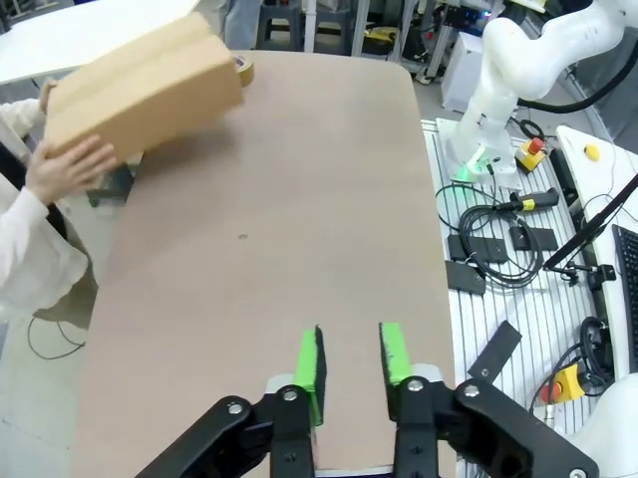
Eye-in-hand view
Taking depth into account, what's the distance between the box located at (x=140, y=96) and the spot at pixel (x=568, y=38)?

~77.5 cm.

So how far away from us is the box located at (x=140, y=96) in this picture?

~48.3 cm.

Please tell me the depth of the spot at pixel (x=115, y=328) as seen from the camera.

~51.0 cm.

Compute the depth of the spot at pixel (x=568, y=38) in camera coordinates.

~48.7 cm.

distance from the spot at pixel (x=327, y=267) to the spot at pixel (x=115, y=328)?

~36.6 cm.

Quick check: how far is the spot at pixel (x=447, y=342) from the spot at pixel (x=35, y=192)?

~69.3 cm.

